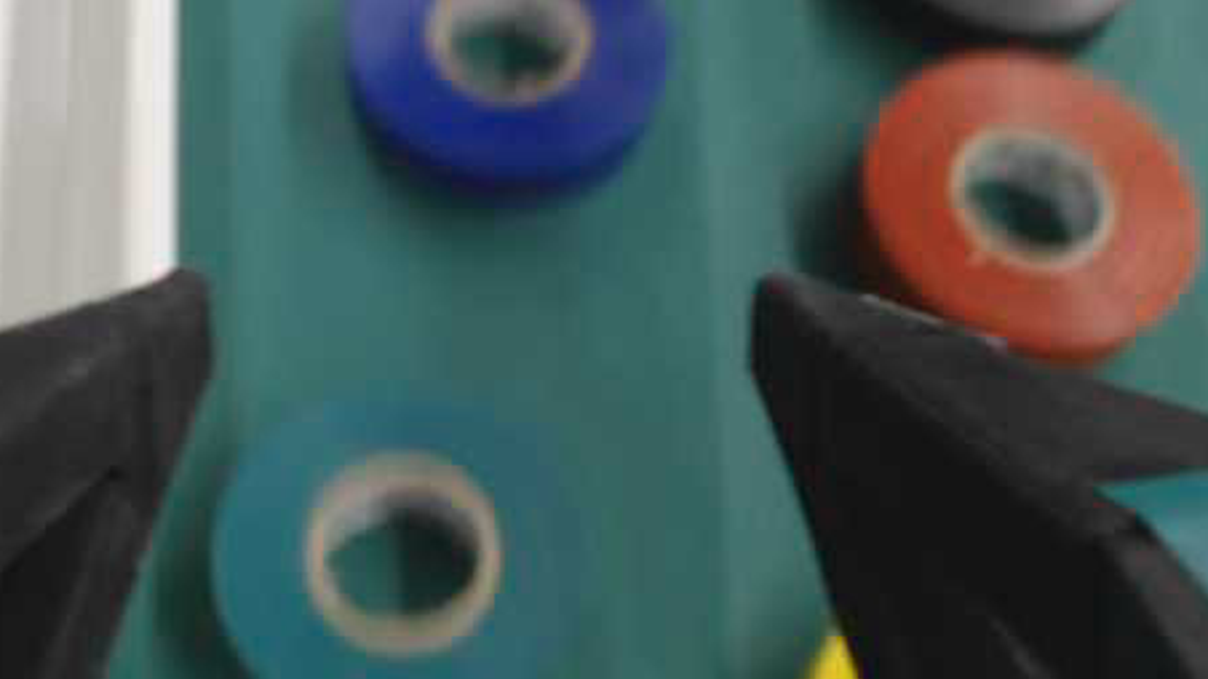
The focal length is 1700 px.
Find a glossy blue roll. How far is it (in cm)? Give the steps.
Pixel: (562, 143)
Edge pixels: (348, 52), (669, 52)
Span in the image = 669 - 348 = 321 px
True span: about 7.3 cm
Distance = focal length * true span / span in the image = 1700 * 7.3 / 321 = 38.7 cm
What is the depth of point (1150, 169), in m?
0.383
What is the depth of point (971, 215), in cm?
39.0
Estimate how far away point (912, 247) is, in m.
0.370
